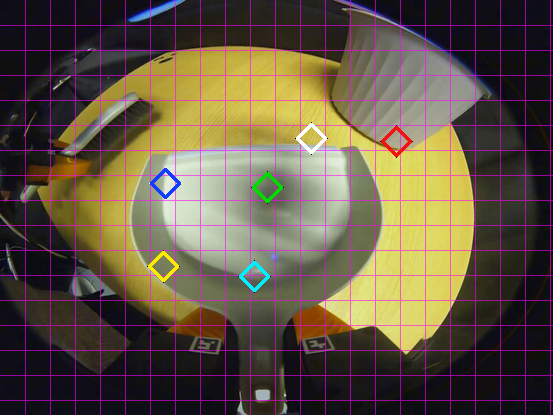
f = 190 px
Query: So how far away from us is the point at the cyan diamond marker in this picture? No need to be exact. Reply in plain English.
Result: Somewhere near 6 inches.
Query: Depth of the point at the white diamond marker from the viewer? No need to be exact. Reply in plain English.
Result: 9 inches, roughly.
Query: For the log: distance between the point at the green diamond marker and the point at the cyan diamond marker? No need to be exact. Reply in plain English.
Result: Somewhere around 4 inches.
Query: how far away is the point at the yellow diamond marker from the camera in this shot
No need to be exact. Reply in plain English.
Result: Maybe 4 inches.
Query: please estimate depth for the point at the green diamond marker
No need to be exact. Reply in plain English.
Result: About 7 inches.
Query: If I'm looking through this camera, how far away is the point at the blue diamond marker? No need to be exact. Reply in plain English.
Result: Looks like 7 inches.
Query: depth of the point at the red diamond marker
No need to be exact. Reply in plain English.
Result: About 8 inches from the camera.
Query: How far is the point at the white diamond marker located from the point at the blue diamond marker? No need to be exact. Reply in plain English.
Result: Close to 7 inches.
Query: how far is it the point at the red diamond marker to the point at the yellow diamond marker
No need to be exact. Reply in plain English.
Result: Best guess: 12 inches.
